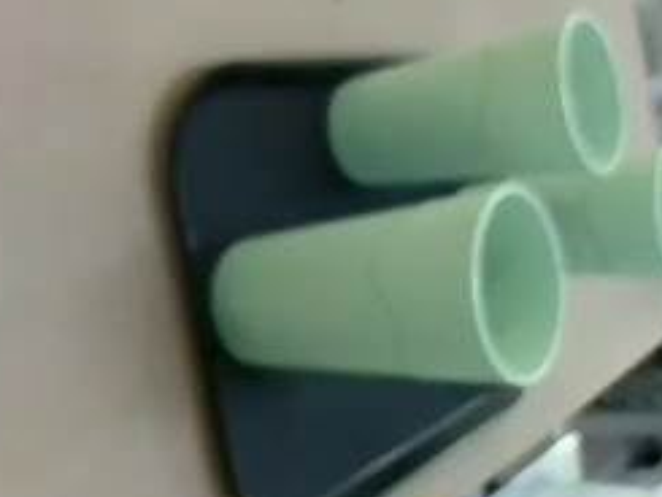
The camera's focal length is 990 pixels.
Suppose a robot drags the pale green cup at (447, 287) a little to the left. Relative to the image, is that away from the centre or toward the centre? toward the centre
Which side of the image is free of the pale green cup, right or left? left
